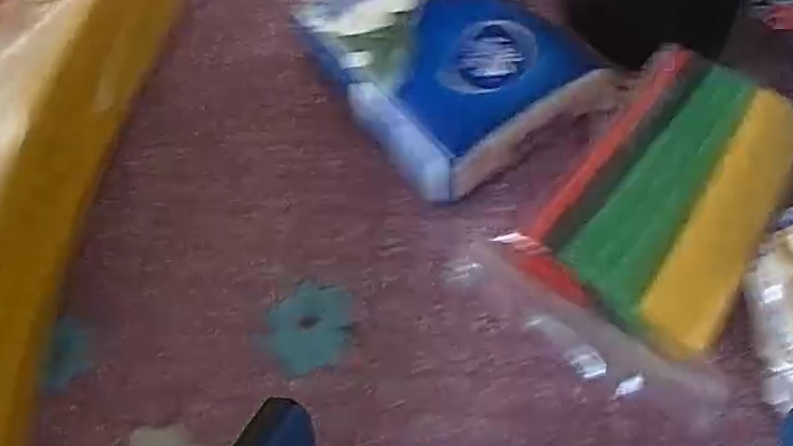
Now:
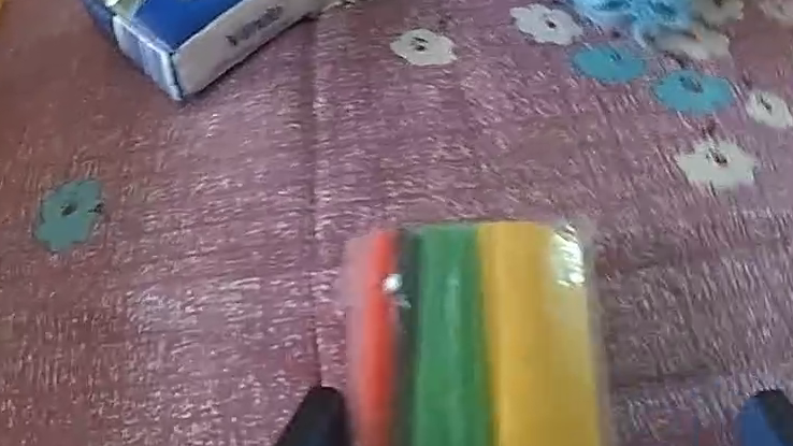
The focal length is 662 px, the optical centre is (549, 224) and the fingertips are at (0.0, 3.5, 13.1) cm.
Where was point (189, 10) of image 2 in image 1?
[470, 107]
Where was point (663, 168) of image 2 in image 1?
out of view
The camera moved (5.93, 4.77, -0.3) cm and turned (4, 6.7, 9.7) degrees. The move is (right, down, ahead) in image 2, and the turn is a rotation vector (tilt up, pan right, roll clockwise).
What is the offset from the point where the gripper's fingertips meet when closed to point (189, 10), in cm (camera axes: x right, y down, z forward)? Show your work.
Same point in image 1: (470, 107)
Lens distortion: too large to triangulate
Depth by eye: about 15.9 cm
Right of the camera: about -10.1 cm
Down from the camera: about -6.0 cm
Offset = (right, down, depth) - fingertips = (-10.1, -6.0, 15.9) - (0.0, 3.5, 13.1) = (-10.1, -9.5, 2.8) cm
Between the fingers? no
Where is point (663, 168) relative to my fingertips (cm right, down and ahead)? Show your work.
Same point in image 1: out of view, so can't triangulate
Depth by eye: about 17.2 cm
Right of the camera = (x - centre x) * depth / focal length = (663 - 549) * 17.2 / 662 = 3.0 cm
Down from the camera = (y - centre y) * depth / focal length = (168 - 224) * 17.2 / 662 = -1.5 cm
Offset = (right, down, depth) - fingertips = (3.0, -1.5, 17.2) - (0.0, 3.5, 13.1) = (3.0, -5.0, 4.1) cm
Between the fingers? no
